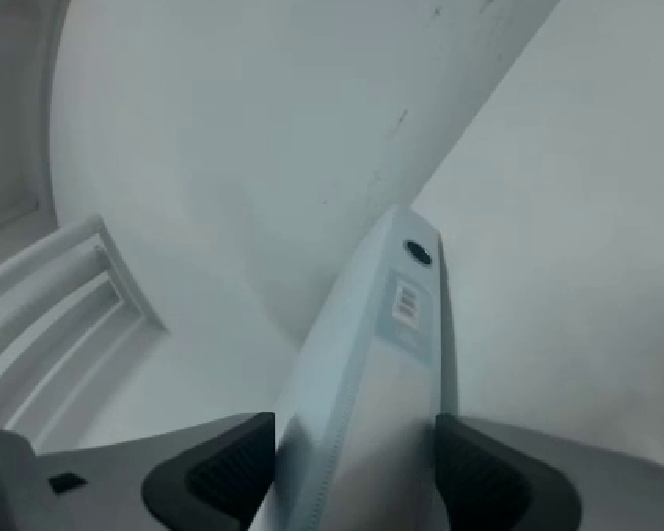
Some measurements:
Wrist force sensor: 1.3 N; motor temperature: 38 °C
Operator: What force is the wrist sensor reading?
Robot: 1.3 N
Operator: depth of point (363, 186)
Reply in plain English.
Robot: It's roughly 24.3 inches from the lens.
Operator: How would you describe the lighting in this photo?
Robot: Dim, with a cool tint
Operator: What depth does the camera see the point near (366, 435) at? Reply in plain English.
Robot: Around 2.8 inches.
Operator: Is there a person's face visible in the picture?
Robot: No, no face is visible.
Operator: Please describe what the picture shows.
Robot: A pale, upright object with a label and a dark round spot near its top stands between two black gripper pads, against plain white surfaces, with white slats or bars at the left.
